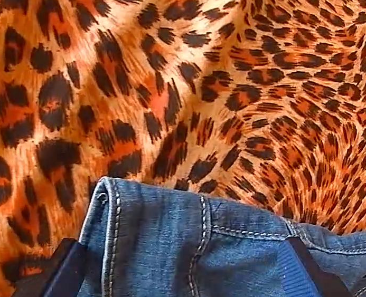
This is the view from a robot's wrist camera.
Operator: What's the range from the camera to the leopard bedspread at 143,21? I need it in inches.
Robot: 4.9 inches
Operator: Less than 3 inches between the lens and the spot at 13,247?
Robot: no
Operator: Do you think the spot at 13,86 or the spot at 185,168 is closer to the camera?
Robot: the spot at 13,86
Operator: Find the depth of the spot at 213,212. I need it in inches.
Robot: 4.6 inches
